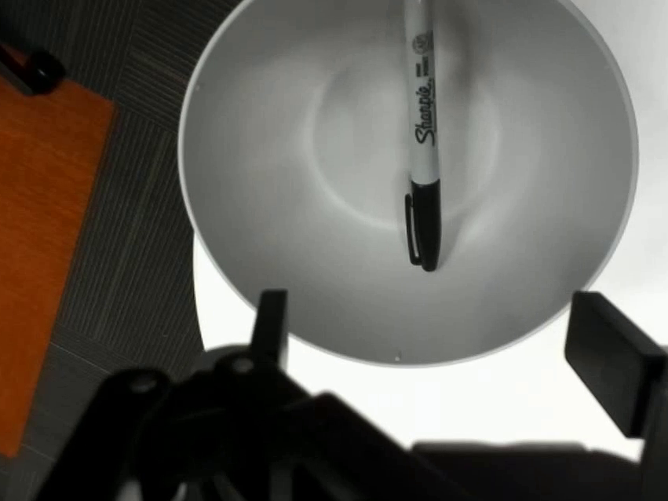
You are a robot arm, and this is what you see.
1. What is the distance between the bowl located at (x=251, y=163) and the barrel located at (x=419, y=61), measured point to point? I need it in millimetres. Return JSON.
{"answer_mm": 86}
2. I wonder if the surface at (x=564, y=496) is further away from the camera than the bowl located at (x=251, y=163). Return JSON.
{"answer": false}
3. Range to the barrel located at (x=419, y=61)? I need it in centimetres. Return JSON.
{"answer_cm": 23}
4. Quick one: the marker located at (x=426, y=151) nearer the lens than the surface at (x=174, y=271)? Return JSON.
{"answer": true}
